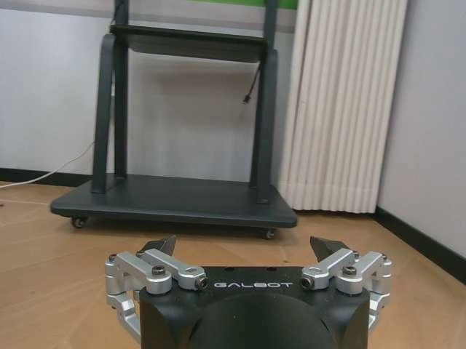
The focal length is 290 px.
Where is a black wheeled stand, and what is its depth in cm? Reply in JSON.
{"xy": [119, 194], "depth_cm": 89.3}
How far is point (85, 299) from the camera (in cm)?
53.2
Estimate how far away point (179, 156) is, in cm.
120.4
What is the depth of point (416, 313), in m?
0.577
